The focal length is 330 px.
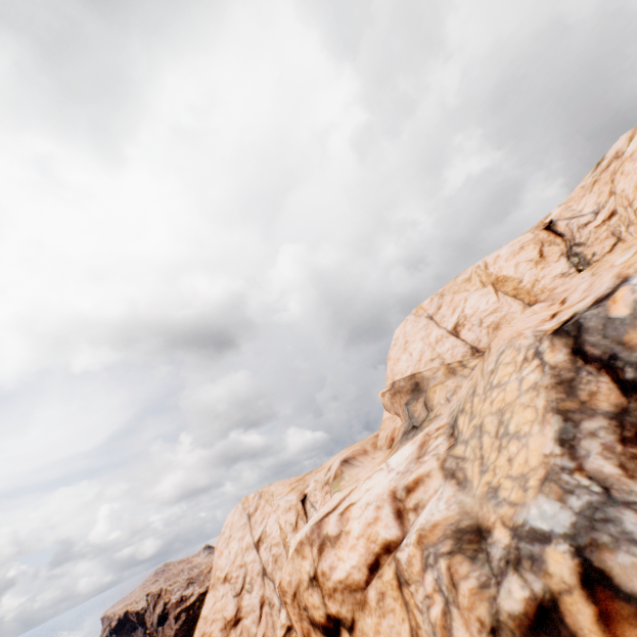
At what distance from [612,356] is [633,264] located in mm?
4313

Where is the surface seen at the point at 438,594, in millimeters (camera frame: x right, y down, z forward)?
(3923, 9029, 10580)

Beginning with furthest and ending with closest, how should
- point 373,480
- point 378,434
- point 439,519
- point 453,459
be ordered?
point 378,434, point 373,480, point 453,459, point 439,519

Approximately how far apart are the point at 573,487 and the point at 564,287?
33.6 ft

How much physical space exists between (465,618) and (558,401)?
7069mm

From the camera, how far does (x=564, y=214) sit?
27.0 m

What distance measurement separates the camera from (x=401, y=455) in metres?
16.3

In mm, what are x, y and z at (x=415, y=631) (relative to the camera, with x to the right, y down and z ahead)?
(3377, 10837, 11190)

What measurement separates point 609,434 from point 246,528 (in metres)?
50.3

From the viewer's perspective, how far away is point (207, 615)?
43.8 metres

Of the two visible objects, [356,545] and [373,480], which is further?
[373,480]

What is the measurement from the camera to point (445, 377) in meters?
29.8

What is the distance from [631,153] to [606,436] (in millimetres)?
16557

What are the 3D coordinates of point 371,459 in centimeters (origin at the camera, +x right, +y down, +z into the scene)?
(573, 1512, 3479)

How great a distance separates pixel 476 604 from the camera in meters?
9.35

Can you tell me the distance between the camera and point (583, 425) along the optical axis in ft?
31.4

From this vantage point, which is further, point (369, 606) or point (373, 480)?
point (373, 480)

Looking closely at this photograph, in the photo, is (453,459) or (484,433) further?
(453,459)

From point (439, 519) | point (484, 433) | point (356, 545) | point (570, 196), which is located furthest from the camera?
point (570, 196)

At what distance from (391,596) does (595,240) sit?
26.0 meters

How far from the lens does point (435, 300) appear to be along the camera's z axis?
40.9 meters

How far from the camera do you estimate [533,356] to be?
11.7 m

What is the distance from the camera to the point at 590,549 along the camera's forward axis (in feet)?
25.2
